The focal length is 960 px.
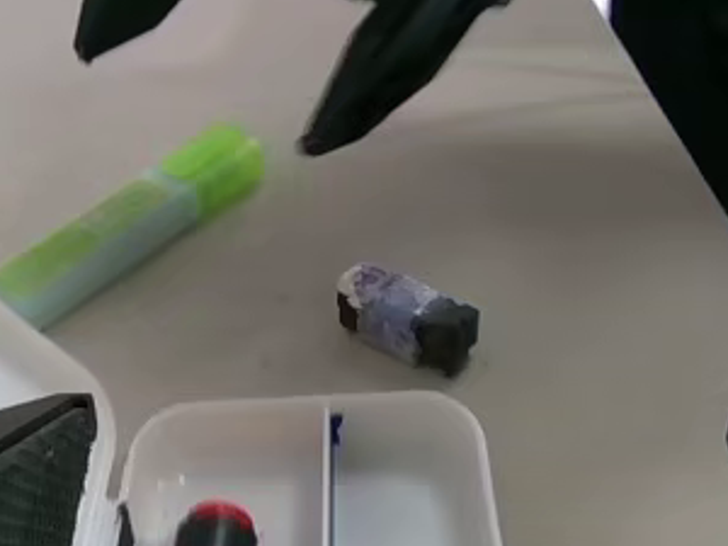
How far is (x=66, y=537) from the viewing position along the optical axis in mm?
93

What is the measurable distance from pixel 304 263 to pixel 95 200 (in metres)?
0.082

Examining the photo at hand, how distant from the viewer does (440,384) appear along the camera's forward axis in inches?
9.87

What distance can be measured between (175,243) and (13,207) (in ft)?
0.206

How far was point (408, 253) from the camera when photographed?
0.294 meters

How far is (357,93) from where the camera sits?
0.258 meters

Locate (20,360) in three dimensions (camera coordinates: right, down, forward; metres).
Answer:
(-0.073, 0.019, 0.201)

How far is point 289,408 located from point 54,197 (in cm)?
14.9

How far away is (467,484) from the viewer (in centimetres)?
21.6

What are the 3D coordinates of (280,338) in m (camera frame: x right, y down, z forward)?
(-0.023, 0.019, 0.270)

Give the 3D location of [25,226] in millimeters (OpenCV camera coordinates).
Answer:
(-111, -15, 316)

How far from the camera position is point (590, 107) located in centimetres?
35.8

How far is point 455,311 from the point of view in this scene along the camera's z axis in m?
0.246

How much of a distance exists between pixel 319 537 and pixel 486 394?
0.062 meters

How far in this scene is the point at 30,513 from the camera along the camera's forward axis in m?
0.083

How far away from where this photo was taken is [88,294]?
0.934 feet
